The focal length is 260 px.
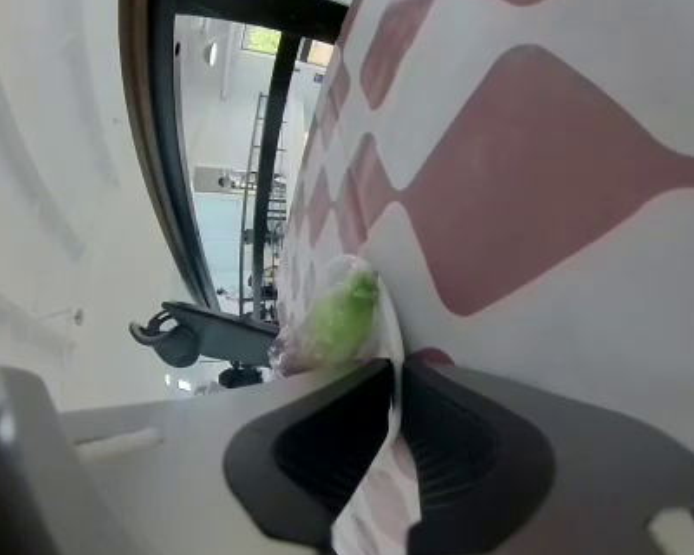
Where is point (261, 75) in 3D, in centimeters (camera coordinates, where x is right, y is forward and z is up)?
(-203.4, 464.2, 418.3)

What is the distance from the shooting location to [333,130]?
0.789 ft

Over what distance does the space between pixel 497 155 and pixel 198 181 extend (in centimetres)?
611.6

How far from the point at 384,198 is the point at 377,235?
22 mm

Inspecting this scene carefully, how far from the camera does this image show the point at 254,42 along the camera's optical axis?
410.2 centimetres

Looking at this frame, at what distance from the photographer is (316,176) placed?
30.5 cm

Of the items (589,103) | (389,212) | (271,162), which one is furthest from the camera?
(271,162)

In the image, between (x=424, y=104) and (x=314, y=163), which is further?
(x=314, y=163)

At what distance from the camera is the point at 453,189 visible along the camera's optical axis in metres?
0.089

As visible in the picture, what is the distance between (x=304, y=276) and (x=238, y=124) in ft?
20.162

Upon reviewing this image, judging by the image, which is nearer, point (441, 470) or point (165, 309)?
point (441, 470)

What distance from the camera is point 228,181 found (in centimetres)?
522.0

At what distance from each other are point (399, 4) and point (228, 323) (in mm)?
806

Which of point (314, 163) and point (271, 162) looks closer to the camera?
point (314, 163)

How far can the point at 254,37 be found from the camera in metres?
4.011

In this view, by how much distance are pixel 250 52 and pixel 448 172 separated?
649.3 centimetres

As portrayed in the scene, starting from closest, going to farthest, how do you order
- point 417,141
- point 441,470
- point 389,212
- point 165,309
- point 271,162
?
point 441,470 → point 417,141 → point 389,212 → point 271,162 → point 165,309

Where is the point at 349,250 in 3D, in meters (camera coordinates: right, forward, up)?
(0.002, 0.201, 0.020)

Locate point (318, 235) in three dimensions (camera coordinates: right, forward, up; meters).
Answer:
(-0.033, 0.295, 0.047)

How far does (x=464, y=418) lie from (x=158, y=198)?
2.218 feet

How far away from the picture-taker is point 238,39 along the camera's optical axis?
4006 mm

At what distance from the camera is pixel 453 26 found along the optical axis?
0.076 meters

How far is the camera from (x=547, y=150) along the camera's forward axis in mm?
51
